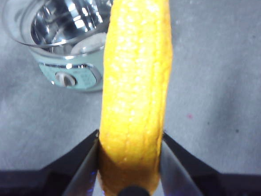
<question>If I'm looking through this camera, how far away is the corn @ (136, 92), in cm? Round it. Answer in a sentence.</question>
<answer>Relative to the camera, the corn @ (136, 92) sits at a depth of 10 cm.</answer>
<question>Going by depth from the camera, is the spot at (54, 91) the nearer one relative to the pot @ (68, 57)? Write 1 for yes and 0 for no.</question>
<answer>0</answer>
<question>Along the viewing direction, how far away is the spot at (80, 29), in cm? Round it. Answer in a sentence.</question>
<answer>From the lens, the spot at (80, 29) is about 50 cm away.</answer>
<question>Please tell me the depth of the spot at (253, 167) as seen from the camera. Answer in cm. Round it. Answer in a sentence.</question>
<answer>Seen from the camera, the spot at (253, 167) lies at a depth of 35 cm.</answer>
<question>So how far away from us is the spot at (154, 23) in this picture, in cm? Round it. Answer in a sentence.</question>
<answer>From the viewpoint of this photo, the spot at (154, 23) is 10 cm away.</answer>
<question>What's the distance from my viewpoint to the spot at (70, 75), in cm? Round it. Answer in a sentence.</question>
<answer>The spot at (70, 75) appears at a camera distance of 37 cm.</answer>
